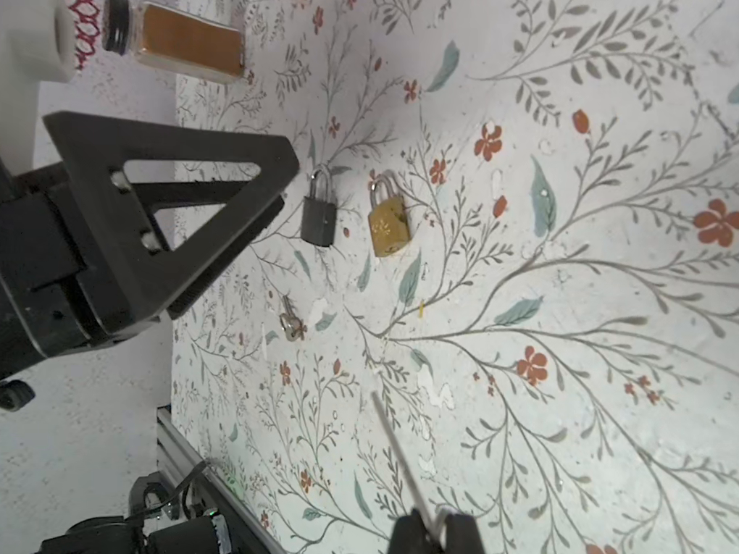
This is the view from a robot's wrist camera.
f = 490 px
### Distance from camera to point (314, 258) minus distance to the thin silver key seen at (397, 448): what is it?
[A] 0.10 m
[B] 0.05 m
[C] 0.19 m
[A] 0.10 m

### point (729, 106) or point (548, 301) nearer to camera
[A] point (729, 106)
[B] point (548, 301)
[A] point (729, 106)

### What's nearer the camera in this picture, point (331, 544) or point (493, 437)?
[A] point (493, 437)
[B] point (331, 544)
[A] point (493, 437)

### What's the depth to point (451, 250)?
[A] 0.24 m
[B] 0.42 m
[A] 0.24 m

